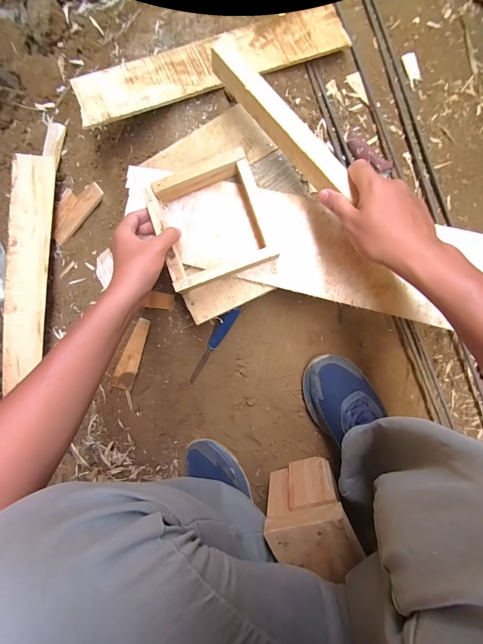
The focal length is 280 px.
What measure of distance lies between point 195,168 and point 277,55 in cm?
30.3

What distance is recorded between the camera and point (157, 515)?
21.1cm

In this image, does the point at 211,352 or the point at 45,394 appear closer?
the point at 45,394

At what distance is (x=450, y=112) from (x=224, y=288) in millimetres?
562

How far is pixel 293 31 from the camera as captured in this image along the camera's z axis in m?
0.496

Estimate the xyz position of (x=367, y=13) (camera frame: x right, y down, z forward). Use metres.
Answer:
(0.239, -0.585, 0.538)

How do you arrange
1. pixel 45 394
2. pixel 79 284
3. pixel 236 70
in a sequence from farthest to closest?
1. pixel 79 284
2. pixel 236 70
3. pixel 45 394

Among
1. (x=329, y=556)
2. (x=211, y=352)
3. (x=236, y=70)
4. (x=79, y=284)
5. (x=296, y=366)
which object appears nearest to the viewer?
(x=236, y=70)

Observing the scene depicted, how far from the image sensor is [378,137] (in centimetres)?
54.1

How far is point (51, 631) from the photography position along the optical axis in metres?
0.143

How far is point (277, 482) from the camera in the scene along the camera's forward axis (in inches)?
19.64

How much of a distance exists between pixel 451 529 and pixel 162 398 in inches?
21.87

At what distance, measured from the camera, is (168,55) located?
1.566 feet

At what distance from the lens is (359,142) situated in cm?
51.1

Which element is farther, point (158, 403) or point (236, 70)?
point (158, 403)

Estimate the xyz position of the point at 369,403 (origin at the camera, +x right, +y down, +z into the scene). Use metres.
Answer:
(0.205, 0.131, 0.455)

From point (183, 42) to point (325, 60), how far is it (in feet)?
0.851

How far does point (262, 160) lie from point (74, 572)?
0.470 meters

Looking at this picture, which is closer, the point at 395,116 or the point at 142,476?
the point at 395,116

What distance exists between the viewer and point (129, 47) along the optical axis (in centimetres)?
52.4

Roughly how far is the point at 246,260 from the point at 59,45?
679mm

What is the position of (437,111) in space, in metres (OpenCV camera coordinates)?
(0.377, -0.405, 0.545)

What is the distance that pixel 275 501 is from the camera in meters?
0.459
